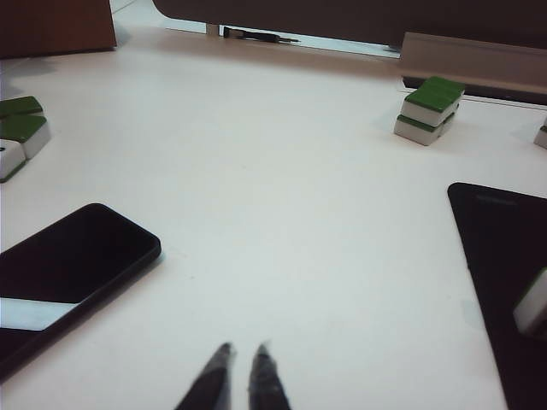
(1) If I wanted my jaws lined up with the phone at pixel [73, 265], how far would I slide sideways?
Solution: That's 0.122 metres left.
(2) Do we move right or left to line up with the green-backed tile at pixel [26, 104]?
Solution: I'm going with left.
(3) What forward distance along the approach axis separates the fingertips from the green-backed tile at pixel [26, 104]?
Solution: About 0.314 metres, forward only.
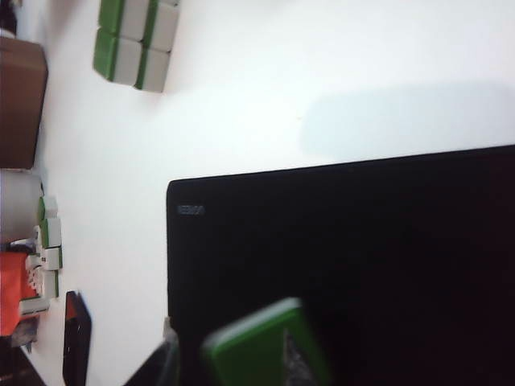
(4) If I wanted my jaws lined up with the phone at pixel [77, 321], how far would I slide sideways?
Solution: That's 0.228 metres left.
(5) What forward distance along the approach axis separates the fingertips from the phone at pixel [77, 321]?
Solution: About 0.243 metres, forward only.
